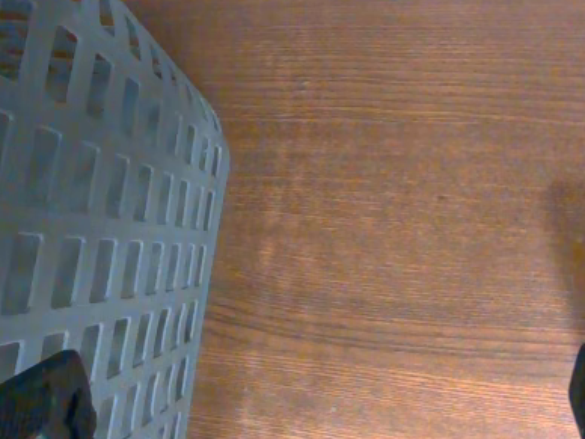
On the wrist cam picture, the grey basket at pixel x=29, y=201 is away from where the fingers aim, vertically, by 0.1 cm up.
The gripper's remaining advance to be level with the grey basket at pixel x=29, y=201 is 7.5 cm.
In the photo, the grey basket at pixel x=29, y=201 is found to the left of the gripper.
